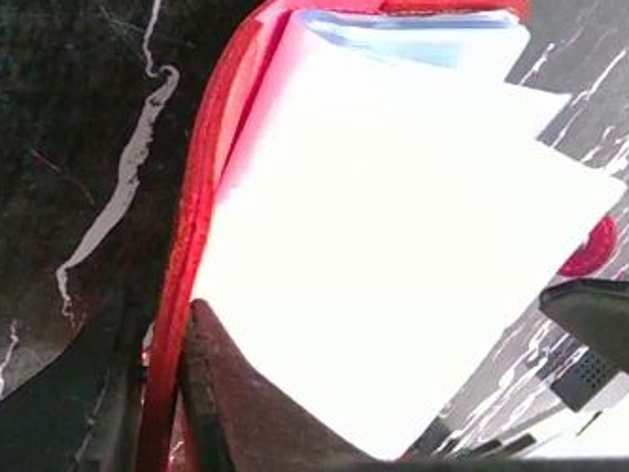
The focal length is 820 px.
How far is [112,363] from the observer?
10.4 centimetres

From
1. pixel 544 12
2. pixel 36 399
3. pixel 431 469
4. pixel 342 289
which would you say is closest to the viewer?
pixel 431 469

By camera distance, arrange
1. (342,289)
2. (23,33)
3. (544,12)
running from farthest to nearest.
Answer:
(544,12), (342,289), (23,33)

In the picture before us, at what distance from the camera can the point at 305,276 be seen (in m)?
0.17

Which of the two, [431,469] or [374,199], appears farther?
[374,199]

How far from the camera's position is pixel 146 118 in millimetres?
148

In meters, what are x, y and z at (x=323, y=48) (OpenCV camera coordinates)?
(0.001, -0.033, 0.146)

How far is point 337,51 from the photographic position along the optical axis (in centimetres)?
14.7

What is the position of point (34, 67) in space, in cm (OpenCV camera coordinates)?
(-4.4, -2.6, 12.2)

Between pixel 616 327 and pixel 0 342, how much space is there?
0.494 feet

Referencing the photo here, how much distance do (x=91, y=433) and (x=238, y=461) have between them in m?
0.02

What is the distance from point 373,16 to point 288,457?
0.360 ft

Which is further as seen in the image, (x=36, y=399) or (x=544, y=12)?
(x=544, y=12)

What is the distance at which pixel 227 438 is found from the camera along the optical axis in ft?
0.27

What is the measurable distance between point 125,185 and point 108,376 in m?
0.06

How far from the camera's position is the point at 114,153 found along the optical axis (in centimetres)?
14.9

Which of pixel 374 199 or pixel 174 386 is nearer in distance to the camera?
pixel 174 386

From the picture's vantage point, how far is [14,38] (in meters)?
0.12

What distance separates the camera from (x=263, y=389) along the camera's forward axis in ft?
0.32

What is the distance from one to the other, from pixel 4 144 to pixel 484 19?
0.364 ft

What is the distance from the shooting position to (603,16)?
0.819 ft

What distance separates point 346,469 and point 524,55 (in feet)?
0.70

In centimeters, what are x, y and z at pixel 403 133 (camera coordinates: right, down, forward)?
(1.6, -1.9, 15.6)
